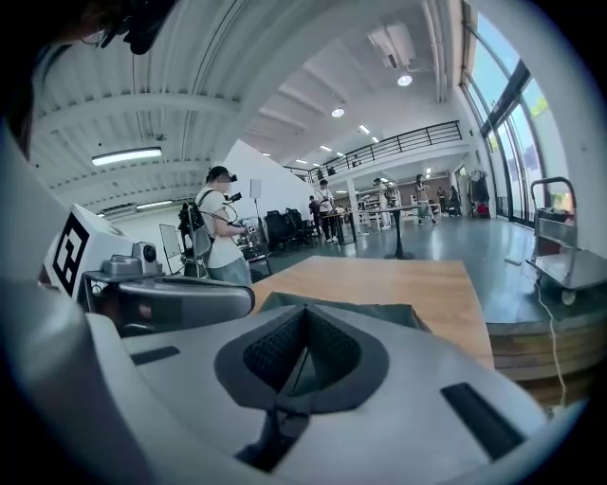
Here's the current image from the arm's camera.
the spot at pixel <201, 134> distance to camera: 190.9 centimeters
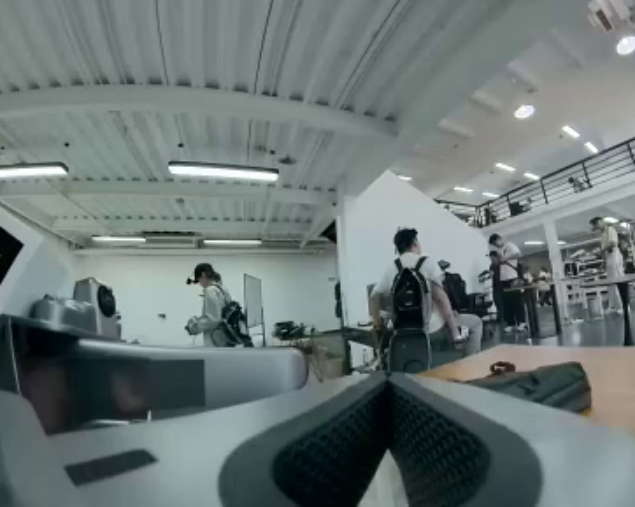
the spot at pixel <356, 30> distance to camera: 158.0 centimeters
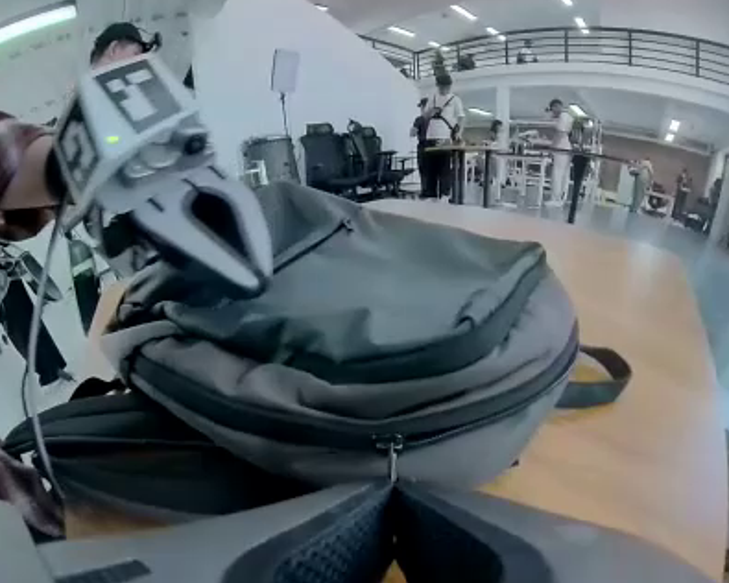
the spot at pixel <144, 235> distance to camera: 17.7 centimeters
